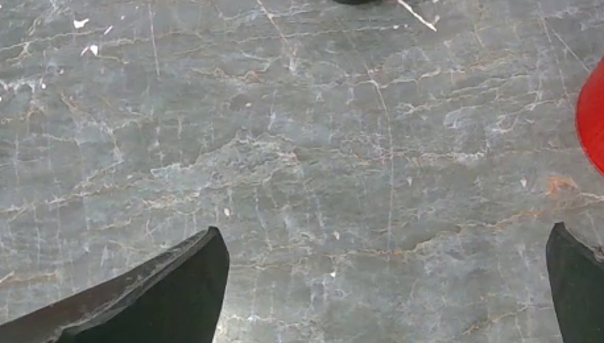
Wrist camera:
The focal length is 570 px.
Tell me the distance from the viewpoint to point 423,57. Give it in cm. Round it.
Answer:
~38 centimetres
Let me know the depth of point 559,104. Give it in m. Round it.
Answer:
~0.36 metres
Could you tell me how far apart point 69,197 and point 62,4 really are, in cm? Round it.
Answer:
~15 centimetres
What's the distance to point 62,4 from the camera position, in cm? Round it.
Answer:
~45 centimetres
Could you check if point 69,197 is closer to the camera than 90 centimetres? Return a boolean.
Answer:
true
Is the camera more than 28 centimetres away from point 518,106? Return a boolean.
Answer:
true
